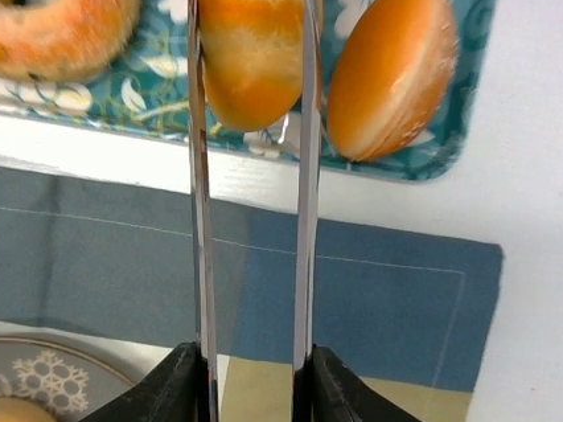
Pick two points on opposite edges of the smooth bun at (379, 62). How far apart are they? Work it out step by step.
True size ≈ 5.2 cm
Endpoints: (345, 45), (444, 94)
Apparent size = sqrt((444 - 345)^2 + (94 - 45)^2) = 110 px
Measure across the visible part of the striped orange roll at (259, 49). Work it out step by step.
True size ≈ 3.7 cm
Endpoints: (204, 49), (303, 49)
Apparent size = 303 - 204 = 99 px
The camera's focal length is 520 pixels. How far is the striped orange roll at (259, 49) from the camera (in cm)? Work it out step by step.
Distance from the camera = focal length * true size / apparent size = 520 * 3.7 / 99 = 19.4 cm
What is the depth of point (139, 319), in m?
0.279
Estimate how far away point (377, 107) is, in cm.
22.3
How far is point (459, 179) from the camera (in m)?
0.276
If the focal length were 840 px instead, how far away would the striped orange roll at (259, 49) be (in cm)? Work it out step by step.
Distance from the camera = focal length * true size / apparent size = 840 * 3.7 / 99 = 31.4 cm
